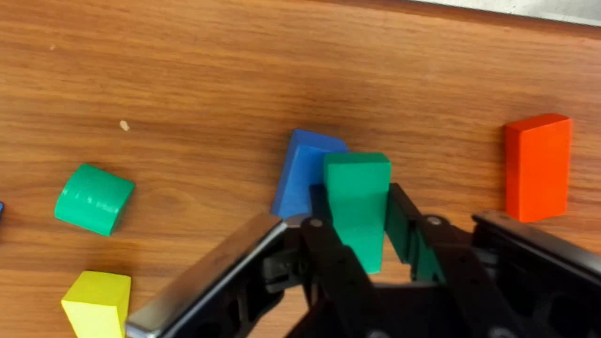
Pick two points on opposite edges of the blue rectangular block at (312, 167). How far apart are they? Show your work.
Physical size ≈ 4.5 cm
Endpoints: (300, 214), (322, 134)
Apparent size = √((322 - 300)² + (214 - 134)²) = 83 px
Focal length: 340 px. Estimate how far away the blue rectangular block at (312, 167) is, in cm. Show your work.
Distance = focal length · physical size / apparent size = 340 · 4.5 / 83 = 18.4 cm
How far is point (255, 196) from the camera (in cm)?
21.5
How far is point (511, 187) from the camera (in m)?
0.21
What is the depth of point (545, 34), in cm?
19.0
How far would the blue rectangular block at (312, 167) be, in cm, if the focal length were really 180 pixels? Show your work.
Distance = focal length · physical size / apparent size = 180 · 4.5 / 83 = 9.8 cm
